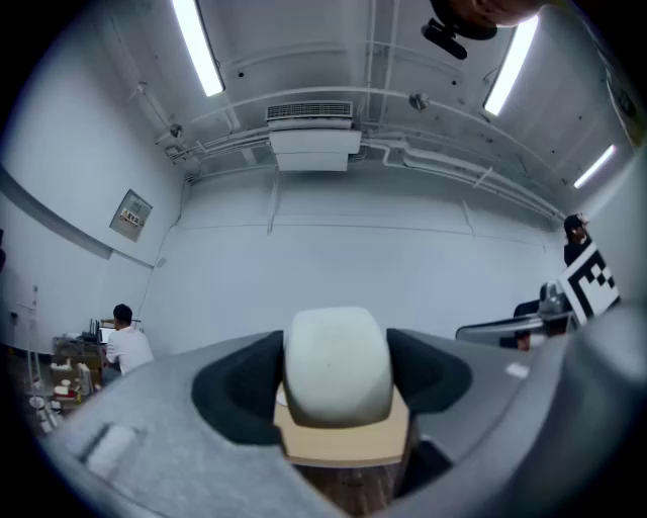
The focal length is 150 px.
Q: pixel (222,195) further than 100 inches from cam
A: no
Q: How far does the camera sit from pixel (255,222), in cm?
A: 159.1 centimetres
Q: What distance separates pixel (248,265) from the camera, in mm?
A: 1425 millimetres
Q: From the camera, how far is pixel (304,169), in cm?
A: 159.9 centimetres
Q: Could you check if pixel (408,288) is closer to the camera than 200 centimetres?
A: yes
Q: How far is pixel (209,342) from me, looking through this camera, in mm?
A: 1159 millimetres
